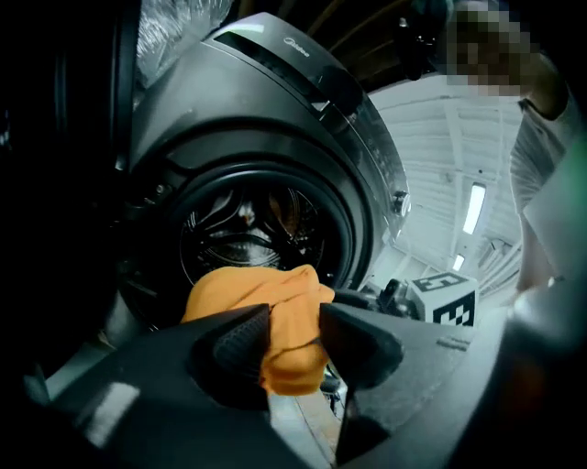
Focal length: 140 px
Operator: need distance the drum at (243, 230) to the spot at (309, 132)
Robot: 22.1 inches
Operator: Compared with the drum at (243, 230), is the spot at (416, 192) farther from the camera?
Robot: yes
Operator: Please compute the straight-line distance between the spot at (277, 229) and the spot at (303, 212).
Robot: 6.0 inches
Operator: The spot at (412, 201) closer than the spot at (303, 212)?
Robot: no
